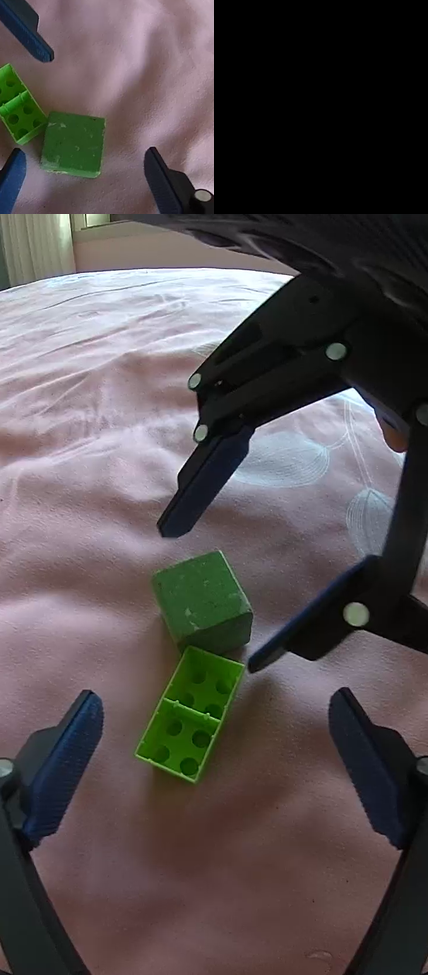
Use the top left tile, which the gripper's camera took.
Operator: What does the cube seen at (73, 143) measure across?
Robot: My estimate is 0.030 m.
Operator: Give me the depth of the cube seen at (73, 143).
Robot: About 0.108 m from the camera.
